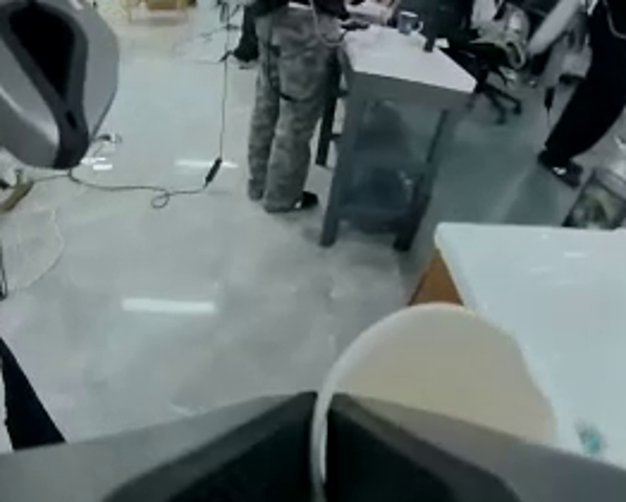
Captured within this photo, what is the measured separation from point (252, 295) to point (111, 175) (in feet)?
3.463

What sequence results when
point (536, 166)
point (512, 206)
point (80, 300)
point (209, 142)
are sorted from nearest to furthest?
point (80, 300), point (512, 206), point (536, 166), point (209, 142)

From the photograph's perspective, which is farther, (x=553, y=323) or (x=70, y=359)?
(x=70, y=359)

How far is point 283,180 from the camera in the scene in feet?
4.968

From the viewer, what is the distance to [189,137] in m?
2.042

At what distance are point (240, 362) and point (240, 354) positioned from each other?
0.088 feet

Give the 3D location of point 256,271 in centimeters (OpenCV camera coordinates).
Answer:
(-22.0, 8.1, 141.1)

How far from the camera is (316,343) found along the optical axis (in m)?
1.230

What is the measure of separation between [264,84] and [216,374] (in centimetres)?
108.3

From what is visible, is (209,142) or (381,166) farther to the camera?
(209,142)

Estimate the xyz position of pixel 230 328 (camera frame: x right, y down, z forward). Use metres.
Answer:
(-0.283, 0.269, 1.225)

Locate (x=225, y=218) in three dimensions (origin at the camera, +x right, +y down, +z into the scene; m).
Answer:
(-0.393, -0.142, 1.594)

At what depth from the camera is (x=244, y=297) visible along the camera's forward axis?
1.320m

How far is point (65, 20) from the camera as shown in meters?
0.144

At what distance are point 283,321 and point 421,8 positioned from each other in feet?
7.529

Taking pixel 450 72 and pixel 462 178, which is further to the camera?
pixel 462 178

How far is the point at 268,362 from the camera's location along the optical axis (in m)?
1.159

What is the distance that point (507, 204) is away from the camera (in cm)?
144.1

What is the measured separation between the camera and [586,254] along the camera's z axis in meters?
0.489

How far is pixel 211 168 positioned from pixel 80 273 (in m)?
0.846

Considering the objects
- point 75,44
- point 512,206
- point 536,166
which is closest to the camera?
point 75,44

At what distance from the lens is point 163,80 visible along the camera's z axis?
2.608 meters

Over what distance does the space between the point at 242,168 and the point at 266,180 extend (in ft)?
1.247
